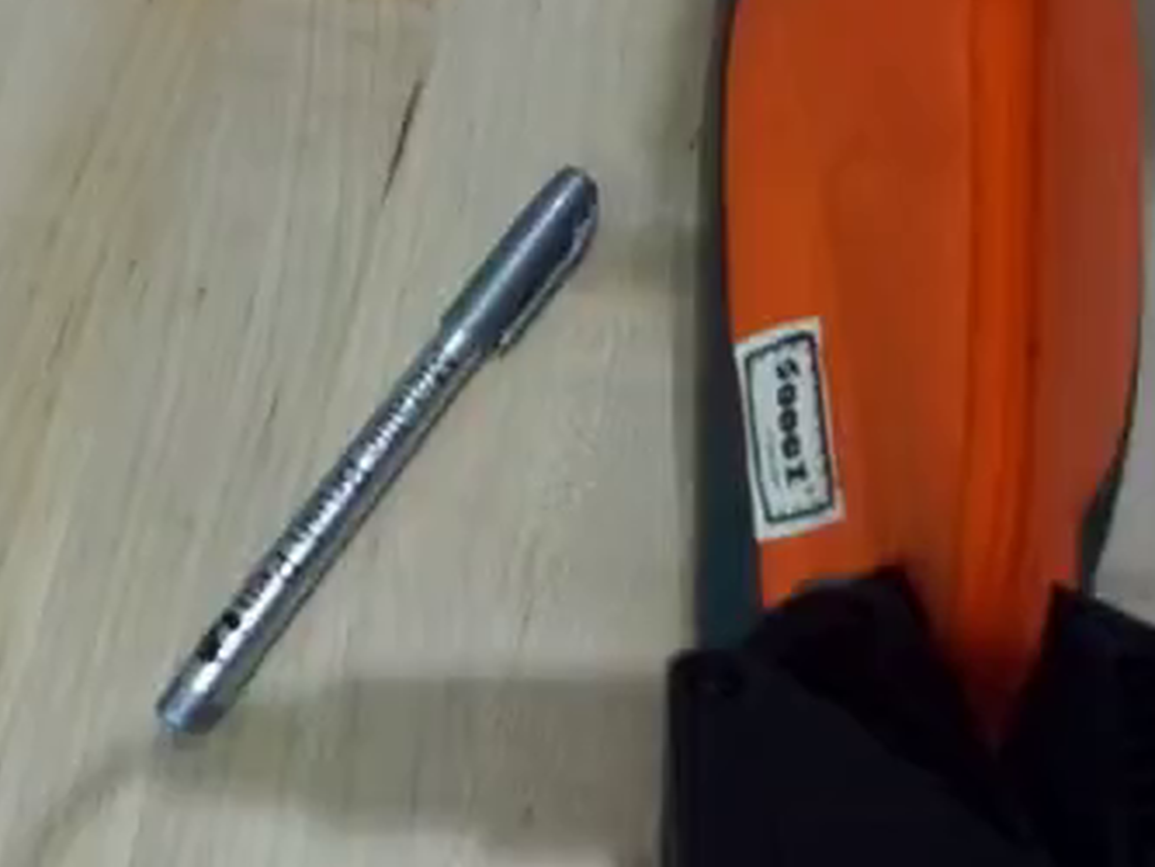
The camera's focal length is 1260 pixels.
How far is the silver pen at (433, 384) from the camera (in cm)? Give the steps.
Physical span ≈ 14.2 cm
Endpoints: (166, 726), (592, 183)
Span in pixels = √((592 - 166)² + (726 - 183)²) = 690 px
Depth = focal length · physical span / span in pixels = 1260 · 14.2 / 690 = 25.9 cm
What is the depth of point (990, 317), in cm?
17.6
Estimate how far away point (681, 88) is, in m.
0.291
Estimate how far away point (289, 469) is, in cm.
26.6
